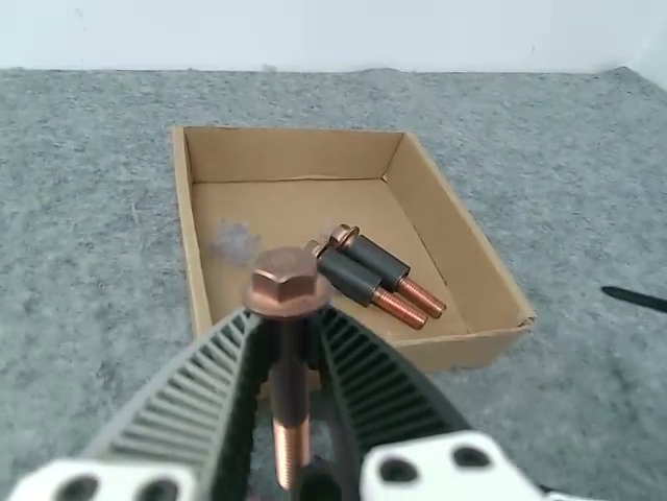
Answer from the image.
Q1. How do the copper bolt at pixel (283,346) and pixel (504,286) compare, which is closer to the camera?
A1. Closer: the copper bolt at pixel (283,346)

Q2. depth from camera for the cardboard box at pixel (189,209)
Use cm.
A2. Looks like 21.5 cm.

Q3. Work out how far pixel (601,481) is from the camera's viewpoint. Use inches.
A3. Somewhere near 7.5 in.

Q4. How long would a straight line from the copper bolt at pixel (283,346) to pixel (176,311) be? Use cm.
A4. I get 11.1 cm.

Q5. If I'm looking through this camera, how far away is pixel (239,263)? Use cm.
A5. Roughly 23.7 cm.

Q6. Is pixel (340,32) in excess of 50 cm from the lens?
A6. no

